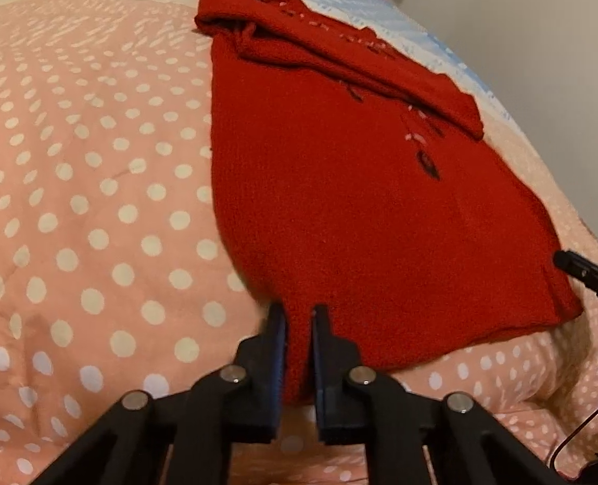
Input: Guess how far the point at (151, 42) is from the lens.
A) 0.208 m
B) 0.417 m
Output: A
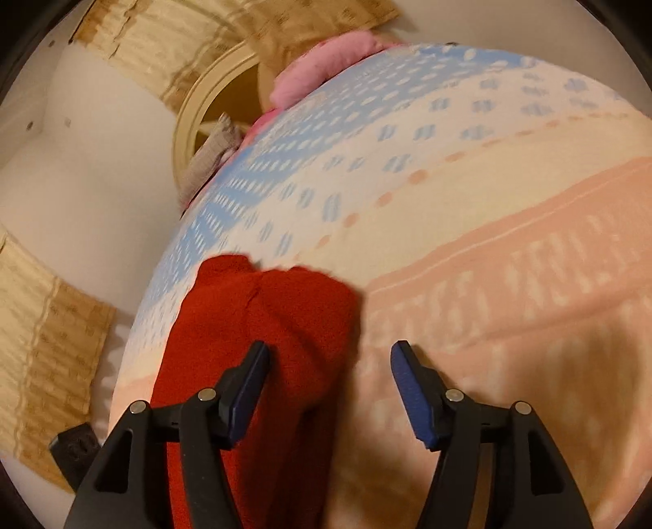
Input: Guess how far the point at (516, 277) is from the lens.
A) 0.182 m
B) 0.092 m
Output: B
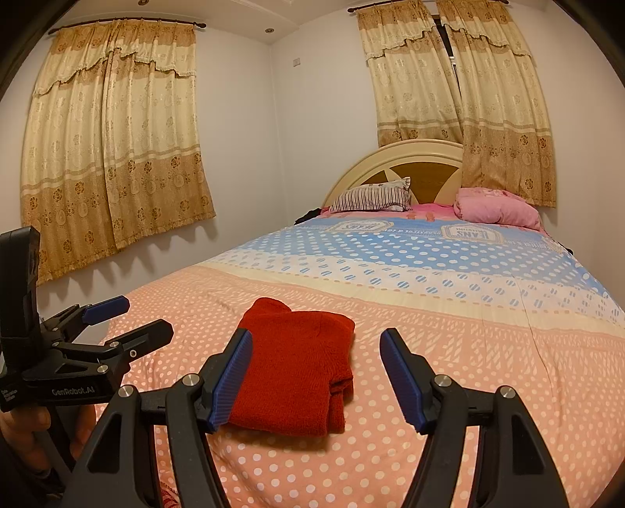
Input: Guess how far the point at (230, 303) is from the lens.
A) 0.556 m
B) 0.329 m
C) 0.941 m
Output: A
